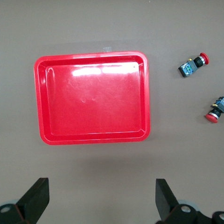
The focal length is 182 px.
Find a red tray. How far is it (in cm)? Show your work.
Location: (92, 93)
Endpoints: (36, 101), (149, 95)
Apparent span = √((149 - 36)² + (101 - 95)²) = 113 px
Real span ≈ 33.2 cm
Depth = focal length × real span / apparent span = 182 × 33.2 / 113 = 53.5 cm
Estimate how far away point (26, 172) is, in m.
0.59
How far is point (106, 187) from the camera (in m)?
0.58
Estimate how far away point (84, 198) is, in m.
0.59
